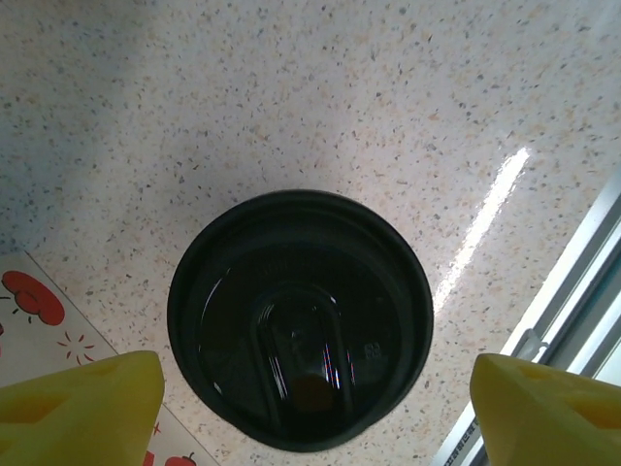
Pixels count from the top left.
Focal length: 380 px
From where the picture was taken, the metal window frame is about 9.3 inches away.
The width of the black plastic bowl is 3.2 inches.
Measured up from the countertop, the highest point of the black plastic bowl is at 4.7 inches.
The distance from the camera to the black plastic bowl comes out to 4.5 inches.
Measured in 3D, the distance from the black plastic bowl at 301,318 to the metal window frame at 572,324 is 8.3 inches.
